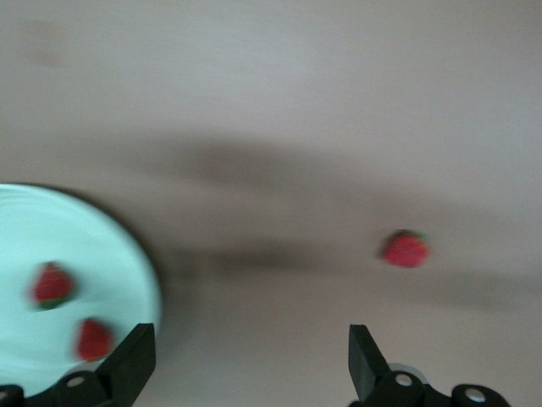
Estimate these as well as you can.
To retreat from the red strawberry @ <95, 343>, should a gripper at the image's centre head left or right in the picture?
Answer: right
Scanning the image from right to left, would you reach the red strawberry @ <95, 343> after or before the gripper?
Answer: after
